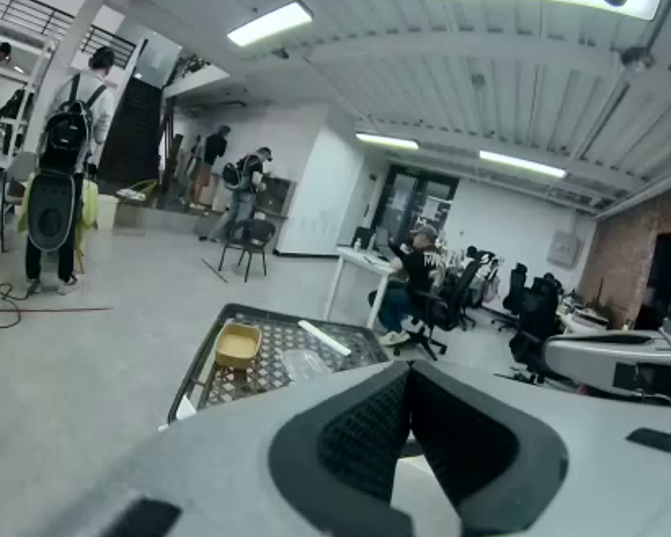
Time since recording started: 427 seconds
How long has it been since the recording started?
It has been 427 seconds since the recording started.
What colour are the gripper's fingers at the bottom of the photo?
The gripper's fingers are black.
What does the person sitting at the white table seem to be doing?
They seem to be working at a laptop.
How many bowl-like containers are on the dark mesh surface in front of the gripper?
Just one.
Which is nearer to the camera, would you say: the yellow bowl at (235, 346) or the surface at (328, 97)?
The yellow bowl at (235, 346) is nearer.
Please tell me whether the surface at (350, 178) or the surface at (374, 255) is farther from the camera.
The surface at (350, 178) is deeper.
